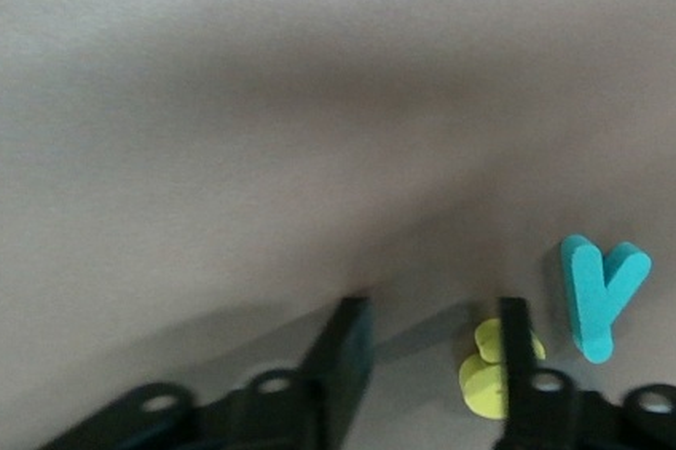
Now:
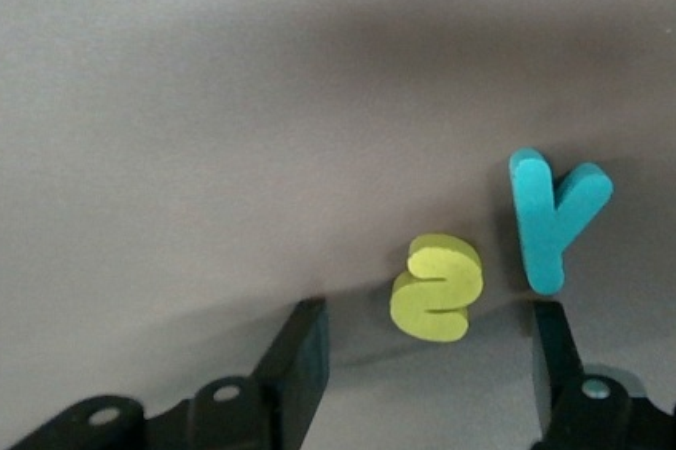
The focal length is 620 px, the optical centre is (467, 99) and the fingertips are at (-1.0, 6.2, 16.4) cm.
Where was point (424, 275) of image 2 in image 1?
[497, 359]
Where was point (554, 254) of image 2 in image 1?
[604, 327]
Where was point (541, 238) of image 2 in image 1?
[594, 314]
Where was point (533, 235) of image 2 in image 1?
[587, 312]
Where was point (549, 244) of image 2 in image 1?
[601, 319]
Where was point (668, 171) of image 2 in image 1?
out of view
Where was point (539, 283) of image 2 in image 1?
[593, 353]
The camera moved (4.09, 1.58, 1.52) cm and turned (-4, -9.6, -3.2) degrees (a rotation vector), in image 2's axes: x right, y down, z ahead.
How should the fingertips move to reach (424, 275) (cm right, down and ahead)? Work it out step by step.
Same point in image 1: (497, 359)
Lens distortion: small
Corrected for the turn = (497, 359) rotated by (4, 9.6, 3.2) degrees = (587, 318)
Shift in x = 587 - 424 = 163 px
Pixels from centre = 587 - 467 = 120 px
Depth = (focal length · move right - pixels from centre · move ahead) / shift = (620 · 4.09 - 120 · 1.52) / 163 = (2535.8 - 182.4) / 163 = 2353.4 / 163 = 14.4 cm
Right of the camera = (x - centre x) · depth / focal length = (424 - 467) · 14.4 / 620 = -1.0 cm
Down from the camera = (y - centre y) · depth / focal length = (275 - 99) · 14.4 / 620 = 4.1 cm
From the fingertips = (right, down, depth) - fingertips = (-1.0, 4.1, 14.4) - (-1.0, 6.2, 16.4) = (0.0, -2.1, -2.0) cm
Is that point where the fingertips would close? no
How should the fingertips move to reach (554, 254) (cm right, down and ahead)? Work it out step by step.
Same point in image 1: (604, 327)
Lens distortion: small
Corrected for the turn = (604, 327) rotated by (4, 9.6, 3.2) degrees = (701, 299)
Shift in x = 701 - 554 = 147 px
Pixels from centre = 701 - 467 = 234 px
Depth = (focal length · move right - pixels from centre · move ahead) / shift = (620 · 4.09 - 234 · 1.52) / 147 = (2535.8 - 355.68) / 147 = 2180.12 / 147 = 14.8 cm
Right of the camera = (x - centre x) · depth / focal length = (554 - 467) · 14.8 / 620 = 2.1 cm
Down from the camera = (y - centre y) · depth / focal length = (254 - 99) · 14.8 / 620 = 3.7 cm
From the fingertips = (right, down, depth) - fingertips = (2.1, 3.7, 14.8) - (-1.0, 6.2, 16.4) = (3.1, -2.5, -1.6) cm
Is that point where the fingertips would close? no
